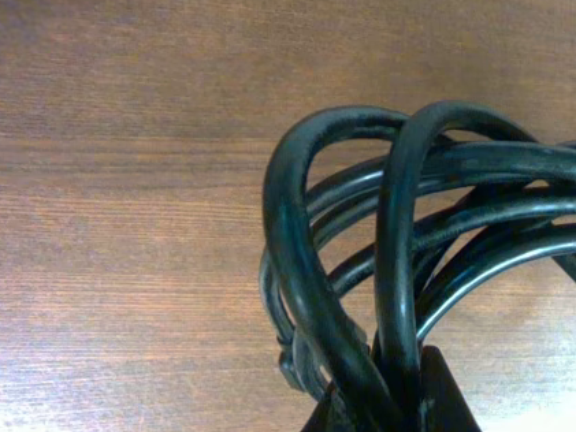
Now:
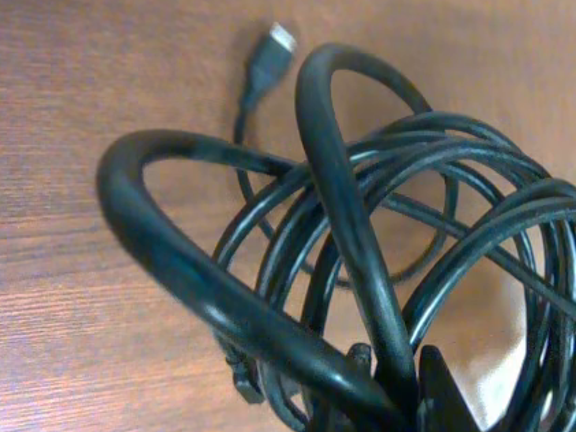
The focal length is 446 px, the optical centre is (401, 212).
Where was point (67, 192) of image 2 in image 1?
[174, 118]
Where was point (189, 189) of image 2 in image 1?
[272, 124]
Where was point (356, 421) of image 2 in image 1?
on the gripper
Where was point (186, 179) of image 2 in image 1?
[270, 116]
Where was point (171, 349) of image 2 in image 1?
[246, 265]
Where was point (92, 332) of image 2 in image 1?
[183, 241]
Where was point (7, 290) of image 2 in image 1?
[122, 196]
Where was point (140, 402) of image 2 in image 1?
[216, 308]
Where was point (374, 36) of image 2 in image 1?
out of view
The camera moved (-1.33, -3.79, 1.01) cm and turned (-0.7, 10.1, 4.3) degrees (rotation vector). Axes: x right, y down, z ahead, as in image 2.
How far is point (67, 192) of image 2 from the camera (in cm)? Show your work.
Match in image 1: (174, 118)
Lens distortion: small
Without the rotation = (174, 118) rotated by (0.7, -10.1, -4.3) degrees = (55, 123)
Disparity in y = 123 - 192 = -69 px
Pixels from centre = 123 - 212 = -89 px
Depth = (focal length × move down - pixels from centre × move ahead) / disparity = (446 × (-3.79) - (-89) × 1.01) / (-69) = (-1690.34 - (-89.89)) / (-69) = -1600.45 / (-69) = 23.2 cm
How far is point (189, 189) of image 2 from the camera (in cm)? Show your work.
Match in image 1: (272, 124)
Lens distortion: small
Without the rotation = (272, 124) rotated by (0.7, -10.1, -4.3) degrees = (174, 126)
Disparity in y = 126 - 189 = -63 px
Pixels from centre = 126 - 212 = -86 px
Depth = (focal length × move down - pixels from centre × move ahead) / disparity = (446 × (-3.79) - (-86) × 1.01) / (-63) = (-1690.34 - (-86.86)) / (-63) = -1603.48 / (-63) = 25.5 cm
